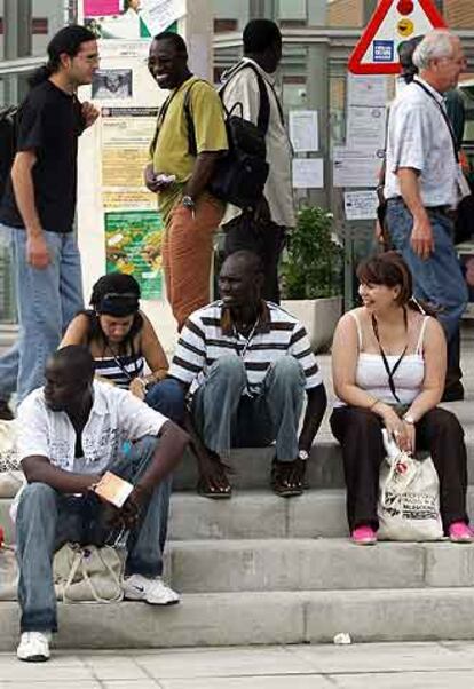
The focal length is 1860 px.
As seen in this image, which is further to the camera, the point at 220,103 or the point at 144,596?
the point at 220,103

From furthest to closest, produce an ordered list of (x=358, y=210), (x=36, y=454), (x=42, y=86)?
(x=358, y=210) > (x=42, y=86) > (x=36, y=454)

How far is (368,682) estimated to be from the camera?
681cm

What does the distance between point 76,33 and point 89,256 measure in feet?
15.0

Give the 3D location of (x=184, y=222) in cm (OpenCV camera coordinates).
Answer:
(-26, -61, 930)

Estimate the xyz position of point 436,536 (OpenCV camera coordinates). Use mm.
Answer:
(851, 817, 7926)

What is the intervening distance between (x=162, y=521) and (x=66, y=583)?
450 mm

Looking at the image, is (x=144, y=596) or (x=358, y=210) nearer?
(x=144, y=596)

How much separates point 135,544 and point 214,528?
2.41ft

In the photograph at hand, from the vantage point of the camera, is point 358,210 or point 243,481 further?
point 358,210

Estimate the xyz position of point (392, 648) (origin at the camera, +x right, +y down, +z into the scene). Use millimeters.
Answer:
(625, 1224, 7492)

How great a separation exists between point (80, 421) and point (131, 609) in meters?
0.78

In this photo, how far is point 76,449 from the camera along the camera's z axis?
295 inches

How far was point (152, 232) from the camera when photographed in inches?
503

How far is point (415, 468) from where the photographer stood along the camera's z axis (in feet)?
26.0

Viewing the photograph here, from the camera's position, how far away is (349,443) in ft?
26.1

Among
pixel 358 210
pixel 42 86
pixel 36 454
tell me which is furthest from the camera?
pixel 358 210

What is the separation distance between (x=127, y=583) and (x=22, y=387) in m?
1.51

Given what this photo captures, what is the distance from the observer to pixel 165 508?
24.6 ft

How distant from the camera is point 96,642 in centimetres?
740

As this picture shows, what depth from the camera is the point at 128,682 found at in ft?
22.3

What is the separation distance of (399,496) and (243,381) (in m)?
0.83

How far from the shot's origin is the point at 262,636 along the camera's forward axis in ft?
24.7
